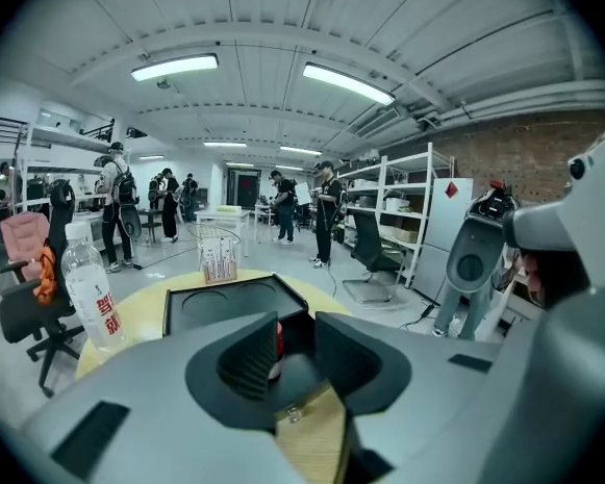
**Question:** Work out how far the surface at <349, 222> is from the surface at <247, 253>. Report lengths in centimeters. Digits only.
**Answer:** 250.4

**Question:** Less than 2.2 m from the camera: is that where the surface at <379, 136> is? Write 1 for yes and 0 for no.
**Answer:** 0

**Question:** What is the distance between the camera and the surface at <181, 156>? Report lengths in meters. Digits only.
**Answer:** 3.915

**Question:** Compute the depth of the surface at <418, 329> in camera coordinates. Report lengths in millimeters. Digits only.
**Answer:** 1233

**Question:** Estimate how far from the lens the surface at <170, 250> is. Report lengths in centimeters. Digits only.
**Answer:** 231.9

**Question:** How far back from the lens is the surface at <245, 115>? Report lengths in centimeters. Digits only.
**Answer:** 251.7

